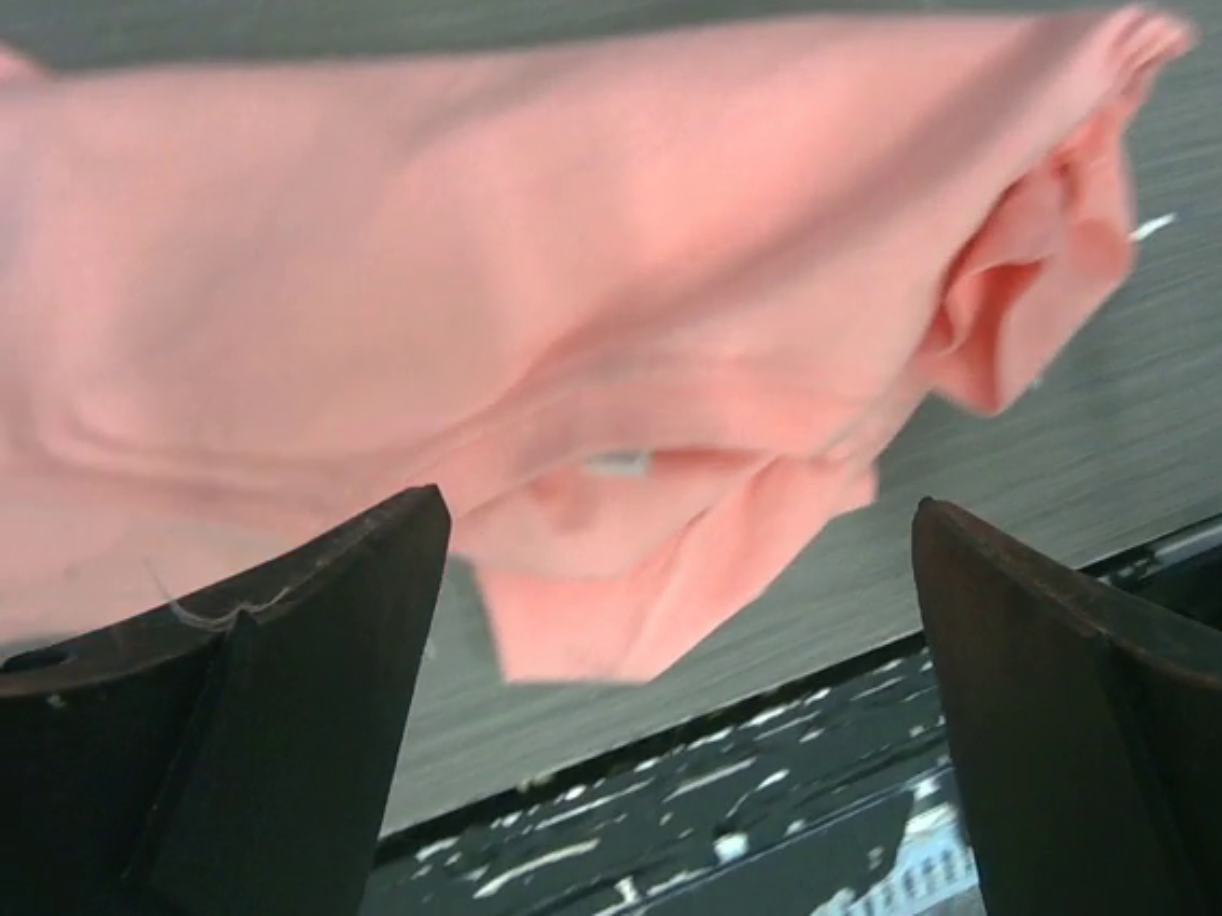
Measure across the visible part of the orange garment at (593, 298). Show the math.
Real span ~ 21.5 cm
Edge pixels: (587, 43), (604, 676)
Apparent span = sqrt((604 - 587)**2 + (676 - 43)**2) = 633 px
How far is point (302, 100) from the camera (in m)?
0.24
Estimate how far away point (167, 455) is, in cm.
23.6
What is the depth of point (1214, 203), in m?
0.41
